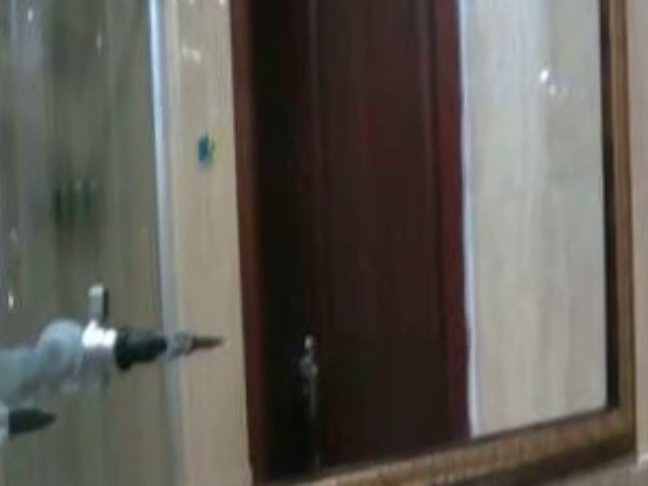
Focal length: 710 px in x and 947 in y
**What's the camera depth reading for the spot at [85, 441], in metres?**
2.12 m

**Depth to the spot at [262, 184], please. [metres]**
1.70 m

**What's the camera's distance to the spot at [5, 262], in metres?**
2.43 m

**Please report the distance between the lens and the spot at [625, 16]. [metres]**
0.79 m

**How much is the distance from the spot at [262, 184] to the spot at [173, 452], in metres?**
0.73 m

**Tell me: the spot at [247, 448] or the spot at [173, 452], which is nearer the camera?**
the spot at [247, 448]

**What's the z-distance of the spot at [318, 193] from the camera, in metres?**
1.63 m

